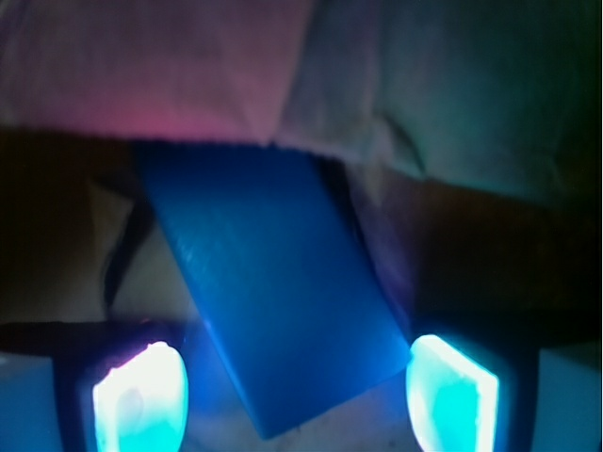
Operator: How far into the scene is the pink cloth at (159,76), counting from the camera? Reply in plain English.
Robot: Looking through the camera, the pink cloth at (159,76) is about 0.080 metres away.
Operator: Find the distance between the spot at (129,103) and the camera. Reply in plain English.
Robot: Measured from the camera, the spot at (129,103) is 0.081 metres away.
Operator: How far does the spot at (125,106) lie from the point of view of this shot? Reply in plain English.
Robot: From where the picture was taken, the spot at (125,106) is about 0.081 metres away.
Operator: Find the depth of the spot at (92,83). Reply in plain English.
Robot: The image puts the spot at (92,83) at a depth of 0.080 metres.
